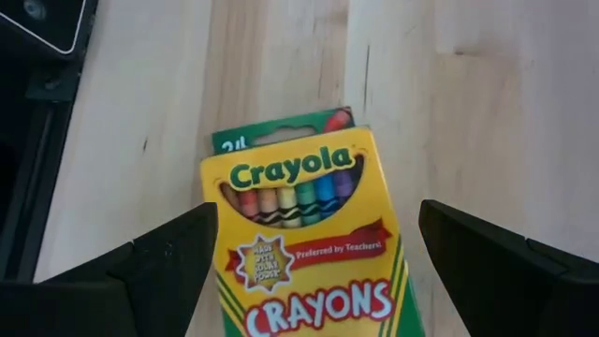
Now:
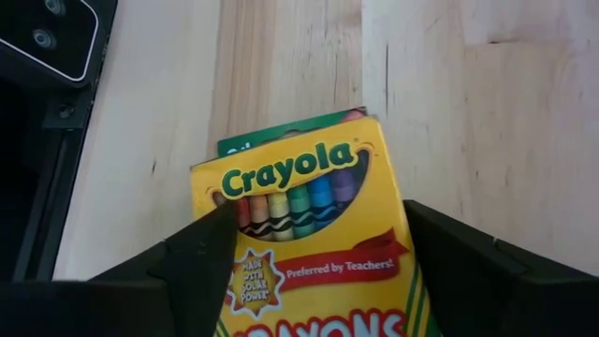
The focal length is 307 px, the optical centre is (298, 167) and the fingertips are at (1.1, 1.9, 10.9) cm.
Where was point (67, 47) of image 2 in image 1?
[57, 18]
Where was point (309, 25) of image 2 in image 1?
[299, 18]
